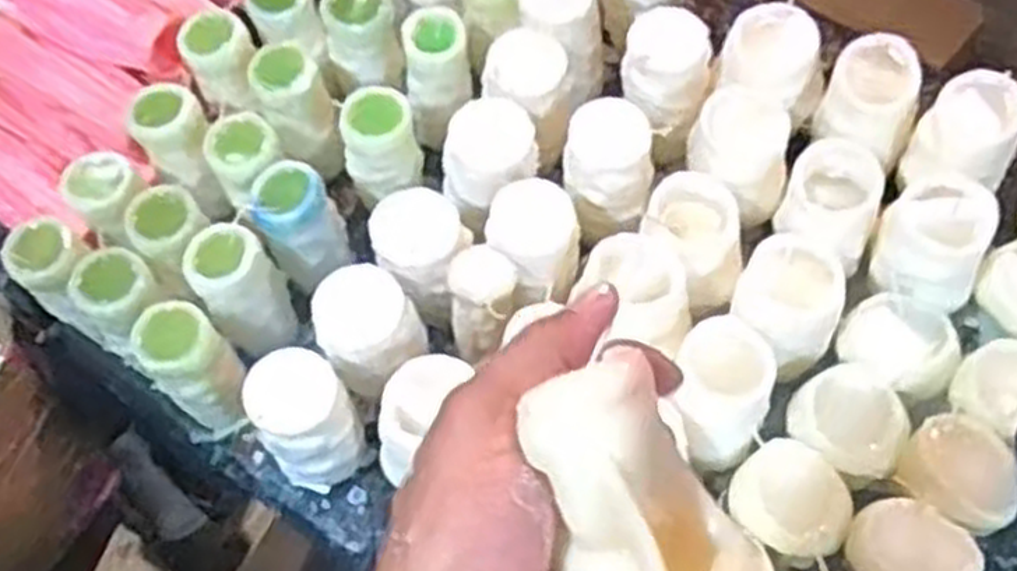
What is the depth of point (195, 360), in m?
0.69
